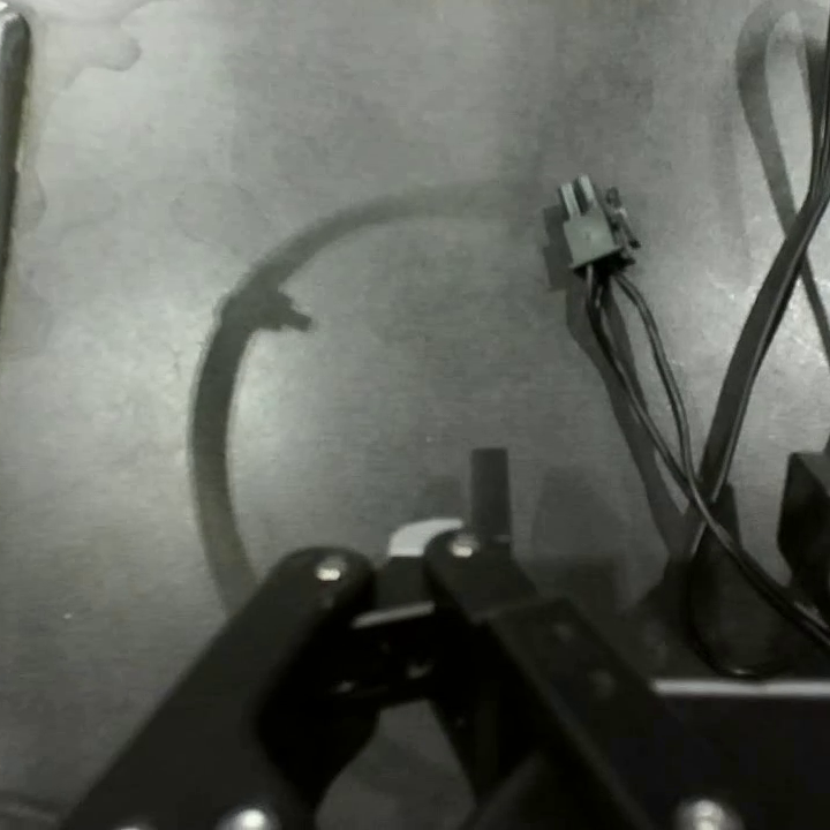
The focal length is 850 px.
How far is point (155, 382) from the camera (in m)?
0.209
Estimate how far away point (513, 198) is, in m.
0.208
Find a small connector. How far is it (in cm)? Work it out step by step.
Location: (598, 232)
Endpoints: (585, 176), (607, 265)
Span in the image = √((607 − 585)² + (265 − 176)²) = 92 px
Actual span ≈ 2.3 cm
Depth = focal length × actual span ÷ span in the image = 850 × 2.3 ÷ 92 = 21.2 cm
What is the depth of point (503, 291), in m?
0.207
